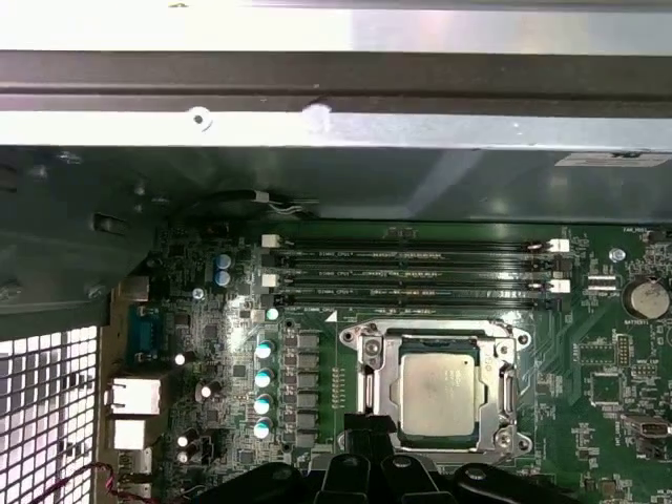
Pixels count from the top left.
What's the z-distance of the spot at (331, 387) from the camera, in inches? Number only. 8.8
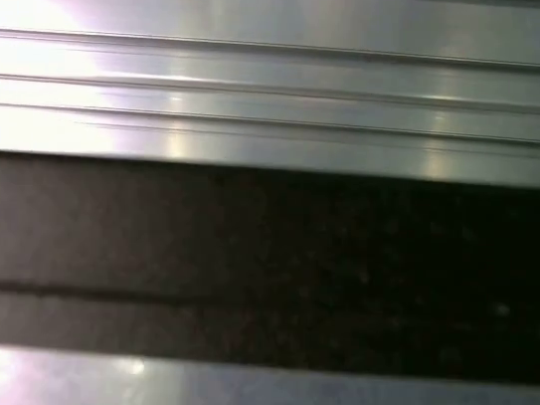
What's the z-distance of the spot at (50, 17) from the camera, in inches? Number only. 8.3
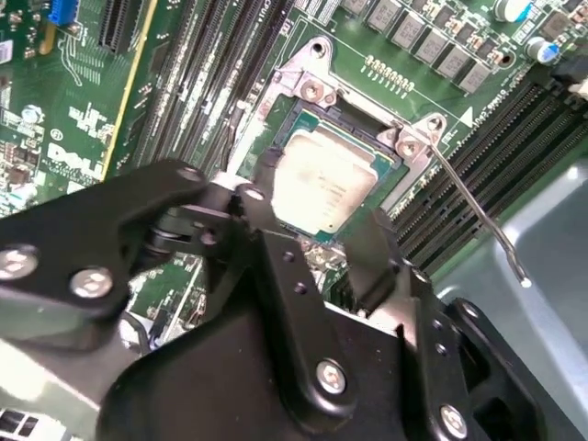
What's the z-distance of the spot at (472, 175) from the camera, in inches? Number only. 6.2
